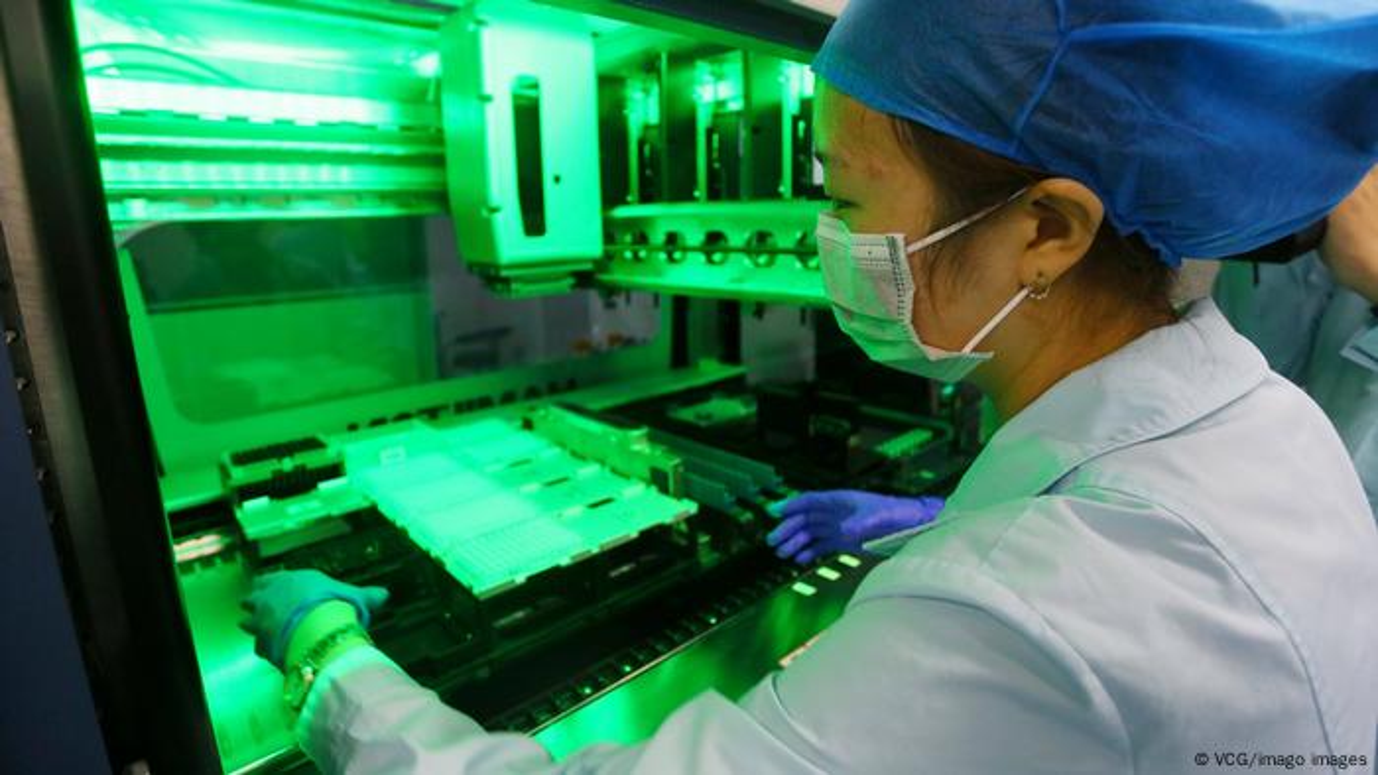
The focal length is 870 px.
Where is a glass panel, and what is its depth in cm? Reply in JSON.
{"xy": [343, 311], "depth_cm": 132.6}
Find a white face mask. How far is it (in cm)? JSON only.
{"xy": [890, 298], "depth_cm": 53.2}
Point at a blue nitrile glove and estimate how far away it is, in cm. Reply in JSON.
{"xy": [843, 522], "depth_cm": 83.6}
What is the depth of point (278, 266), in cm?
127.8
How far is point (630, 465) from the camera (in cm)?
87.4
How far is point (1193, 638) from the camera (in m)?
0.415
